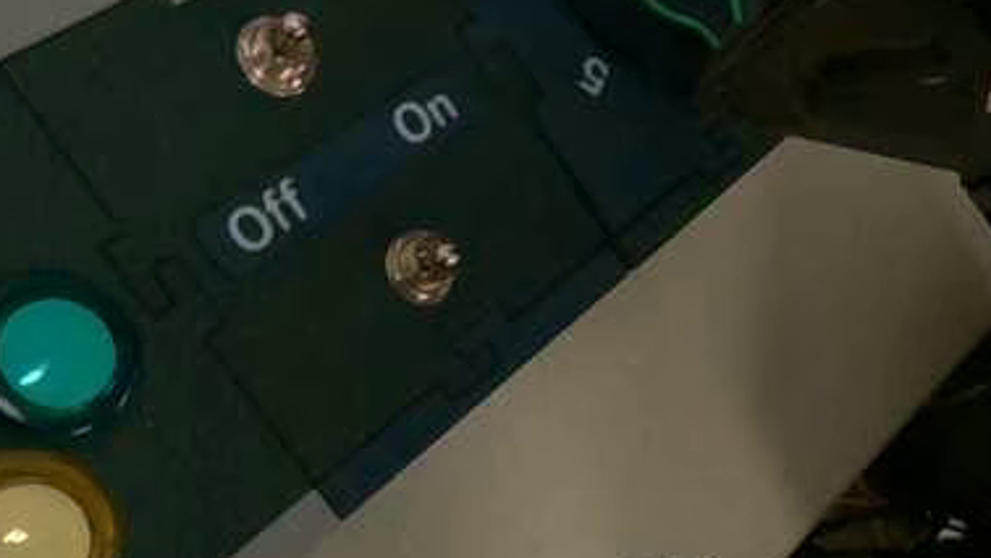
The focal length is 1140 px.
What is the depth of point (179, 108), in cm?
23.0
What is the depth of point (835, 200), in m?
0.466
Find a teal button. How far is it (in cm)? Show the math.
Location: (58, 352)
Opposite edges: (56, 299), (56, 412)
Apparent size = 412 − 299 = 113 px
Real size ≈ 2.1 cm
Distance from the camera = focal length × real size / apparent size = 1140 × 2.1 / 113 = 21.2 cm
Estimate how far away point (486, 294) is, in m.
0.267
